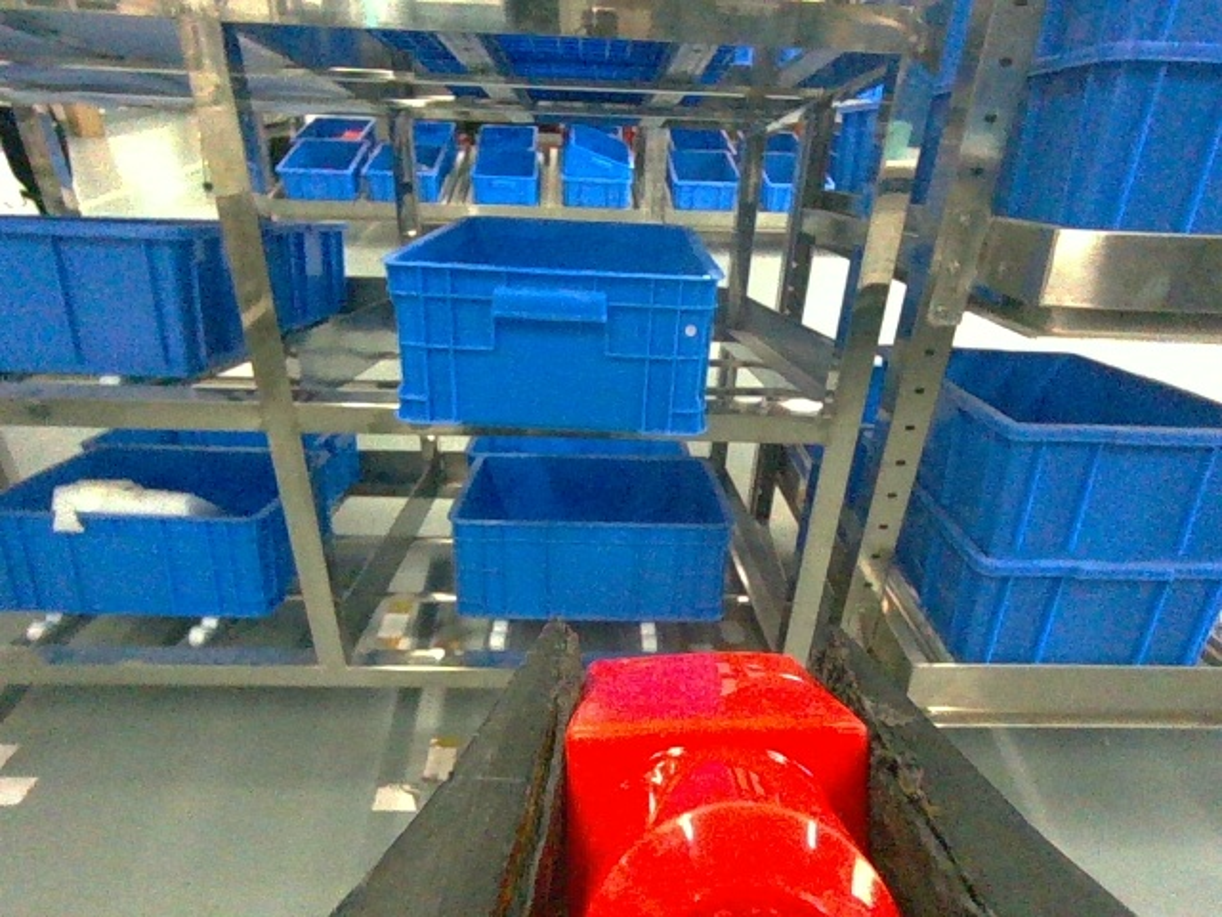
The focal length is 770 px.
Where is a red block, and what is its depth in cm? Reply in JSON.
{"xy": [718, 765], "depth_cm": 7.4}
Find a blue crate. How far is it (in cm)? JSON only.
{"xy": [562, 535], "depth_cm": 112.7}
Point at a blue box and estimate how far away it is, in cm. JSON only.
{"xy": [104, 297], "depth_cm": 87.1}
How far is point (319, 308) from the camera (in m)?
1.373
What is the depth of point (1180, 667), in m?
0.999
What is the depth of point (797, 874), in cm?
6.1
